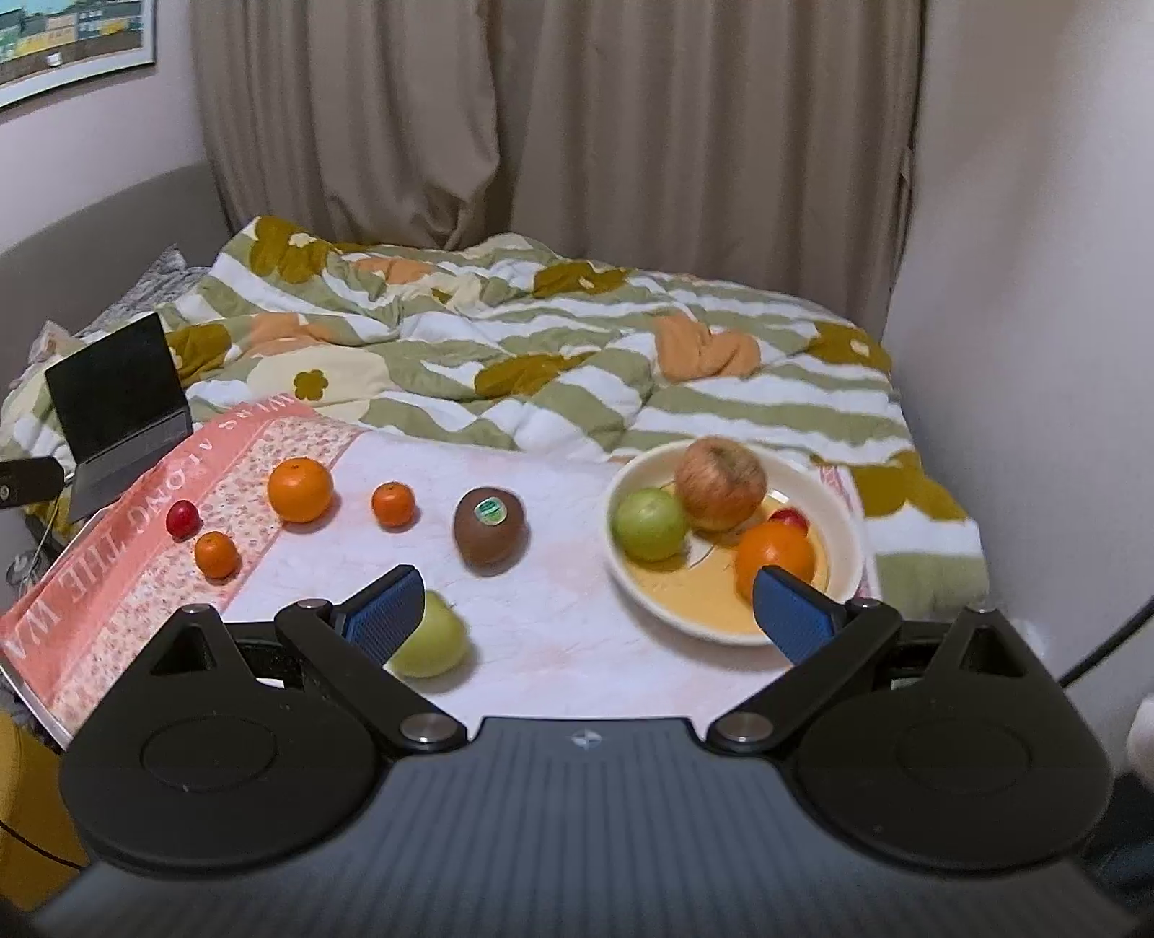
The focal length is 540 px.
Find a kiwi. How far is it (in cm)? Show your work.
Location: (490, 516)
Opposite edges: (489, 487), (489, 566)
Span in pixels = 566 - 487 = 79 px
Physical span ≈ 5.7 cm
Depth = focal length * physical span / span in pixels = 540 * 5.7 / 79 = 39.0 cm
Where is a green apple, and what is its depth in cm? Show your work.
Location: (650, 525)
Opposite edges: (637, 491), (662, 560)
Span in pixels = sqrt((662 - 637)^2 + (560 - 491)^2) = 73 px
Physical span ≈ 5.1 cm
Depth = focal length * physical span / span in pixels = 540 * 5.1 / 73 = 37.7 cm
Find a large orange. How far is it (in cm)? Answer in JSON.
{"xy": [298, 483], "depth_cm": 38.5}
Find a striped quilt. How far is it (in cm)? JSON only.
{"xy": [390, 340], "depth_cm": 106.5}
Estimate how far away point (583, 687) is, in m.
0.309
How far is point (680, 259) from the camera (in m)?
1.457
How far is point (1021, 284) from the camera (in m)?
0.660
